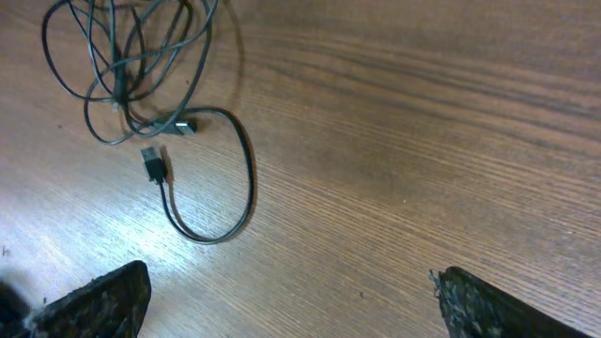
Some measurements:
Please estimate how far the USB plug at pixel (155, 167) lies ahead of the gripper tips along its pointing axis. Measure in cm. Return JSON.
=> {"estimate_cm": 17.0}
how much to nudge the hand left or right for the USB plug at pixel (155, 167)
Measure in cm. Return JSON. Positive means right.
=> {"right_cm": -12.6}
